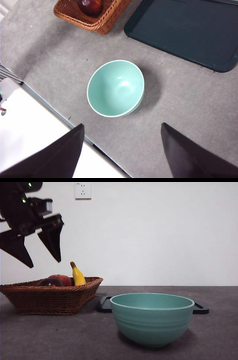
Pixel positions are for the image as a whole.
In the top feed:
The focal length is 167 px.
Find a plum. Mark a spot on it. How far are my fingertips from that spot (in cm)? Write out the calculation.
Where the fingertips would meet: at (123, 128), depth ~ 12.3 cm
Plum: at (90, 6), depth ~ 43.9 cm
Forward = object depth - fingertip depth = 43.9 - 12.3 = 31.6 cm
Right of the fingertips ~ -8.2 cm
Down from the fingertips ~ -24.4 cm
Total distance = sqrt(forward**2 + right**2 + down**2) = sqrt(31.6**2 + (-8.2)**2 + (-24.4)**2) = 40.8 cm
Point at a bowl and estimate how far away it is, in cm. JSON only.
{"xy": [115, 88], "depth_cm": 38.1}
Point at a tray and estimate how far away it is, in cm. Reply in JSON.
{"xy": [182, 29], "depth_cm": 37.8}
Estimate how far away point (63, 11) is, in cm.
48.5
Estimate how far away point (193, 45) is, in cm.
35.5
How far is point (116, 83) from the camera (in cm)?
38.1
